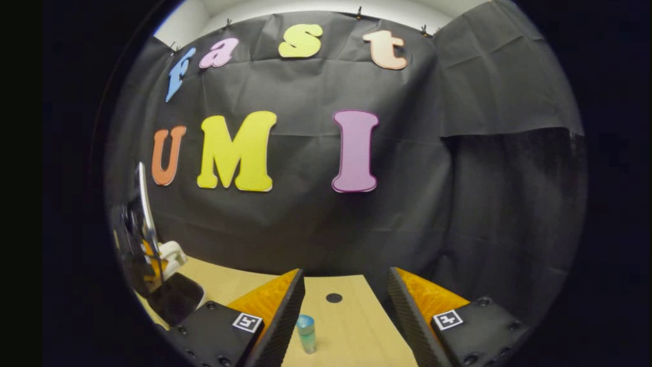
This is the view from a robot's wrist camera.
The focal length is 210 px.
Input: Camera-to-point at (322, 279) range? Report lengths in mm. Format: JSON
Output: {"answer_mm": 728}
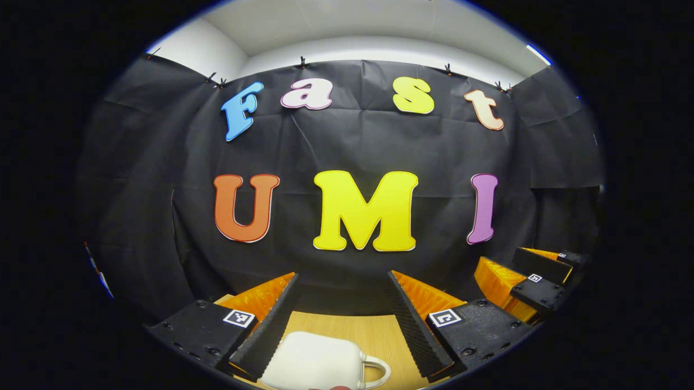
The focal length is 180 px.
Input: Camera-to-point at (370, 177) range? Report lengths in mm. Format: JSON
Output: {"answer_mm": 562}
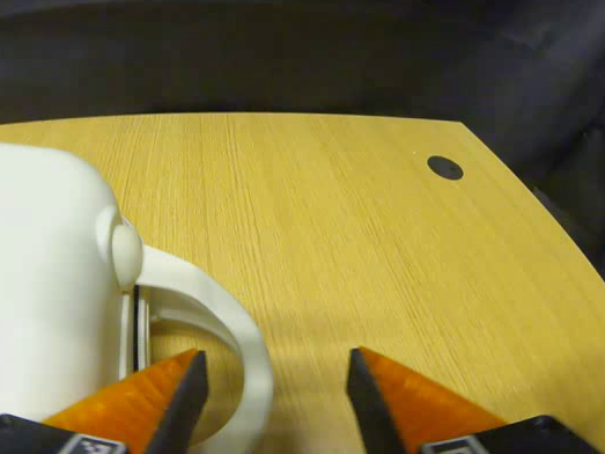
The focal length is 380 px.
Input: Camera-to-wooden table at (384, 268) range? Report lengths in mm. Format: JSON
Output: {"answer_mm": 347}
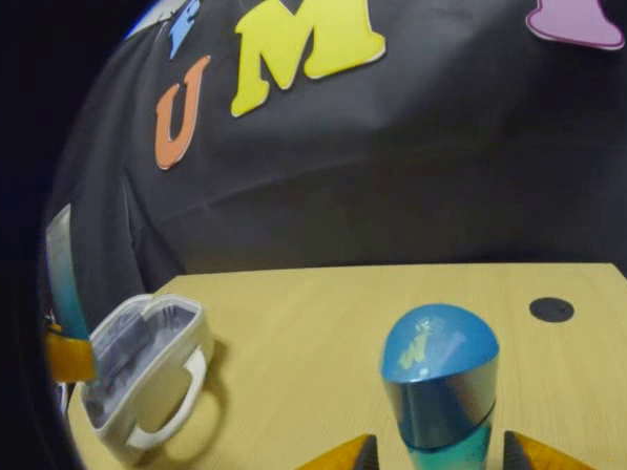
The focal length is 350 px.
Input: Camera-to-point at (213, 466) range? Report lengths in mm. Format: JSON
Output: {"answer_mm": 250}
